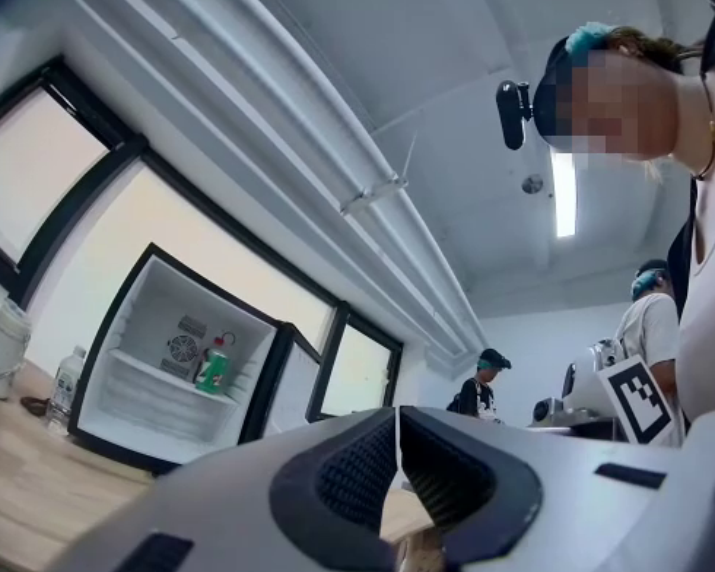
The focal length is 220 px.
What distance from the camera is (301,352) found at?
713 millimetres

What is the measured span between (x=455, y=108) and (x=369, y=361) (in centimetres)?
236.7

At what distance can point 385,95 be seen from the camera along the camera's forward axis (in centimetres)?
155.4

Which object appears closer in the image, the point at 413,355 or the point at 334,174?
the point at 334,174

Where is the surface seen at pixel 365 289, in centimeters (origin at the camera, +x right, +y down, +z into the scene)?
(5.7, 2.6, 160.0)

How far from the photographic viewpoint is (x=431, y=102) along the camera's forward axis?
4.746ft

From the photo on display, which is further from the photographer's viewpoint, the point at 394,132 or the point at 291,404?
the point at 394,132

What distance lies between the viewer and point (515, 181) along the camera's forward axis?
1.808 meters

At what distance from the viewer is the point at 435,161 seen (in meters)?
1.957

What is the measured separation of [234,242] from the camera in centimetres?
125.9

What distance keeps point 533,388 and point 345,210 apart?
2777mm

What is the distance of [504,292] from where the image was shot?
2.811 meters

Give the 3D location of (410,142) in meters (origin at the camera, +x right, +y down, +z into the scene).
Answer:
(0.475, -1.394, 1.865)

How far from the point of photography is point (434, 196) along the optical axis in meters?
2.297

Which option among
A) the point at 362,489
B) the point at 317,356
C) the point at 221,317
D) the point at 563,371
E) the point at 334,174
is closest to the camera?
the point at 362,489

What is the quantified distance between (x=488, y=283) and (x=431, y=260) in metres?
2.255

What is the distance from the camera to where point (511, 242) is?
2449mm

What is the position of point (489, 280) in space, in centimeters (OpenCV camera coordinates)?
(204.8, -9.0, 304.9)

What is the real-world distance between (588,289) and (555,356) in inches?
42.45

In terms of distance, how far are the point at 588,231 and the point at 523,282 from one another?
45.86 inches

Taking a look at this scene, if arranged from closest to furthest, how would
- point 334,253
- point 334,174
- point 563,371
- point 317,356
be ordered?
point 317,356
point 334,174
point 334,253
point 563,371

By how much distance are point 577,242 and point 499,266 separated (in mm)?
1159
